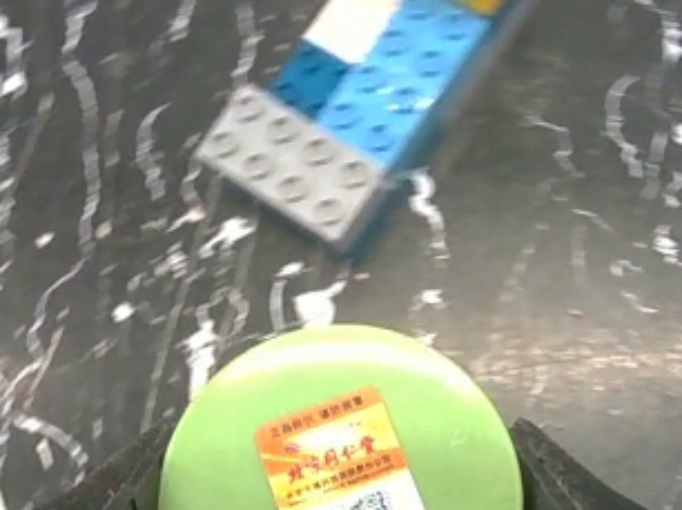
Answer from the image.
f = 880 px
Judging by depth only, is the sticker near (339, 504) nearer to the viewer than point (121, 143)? yes
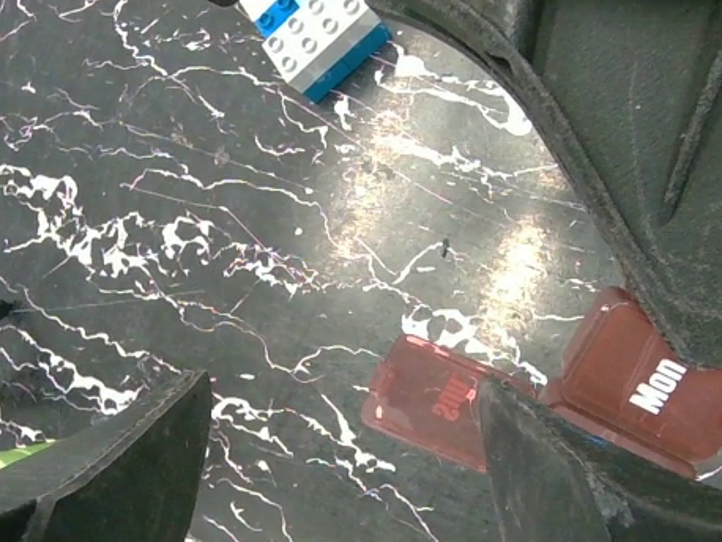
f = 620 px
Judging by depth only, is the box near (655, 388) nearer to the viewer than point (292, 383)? yes
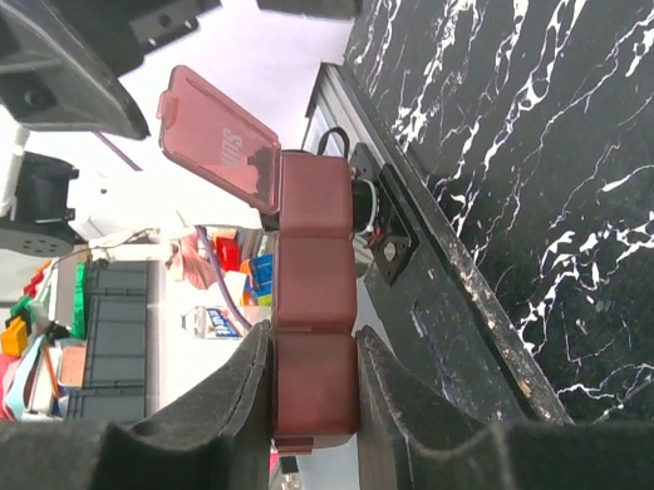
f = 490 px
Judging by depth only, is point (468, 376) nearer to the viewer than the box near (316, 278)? no
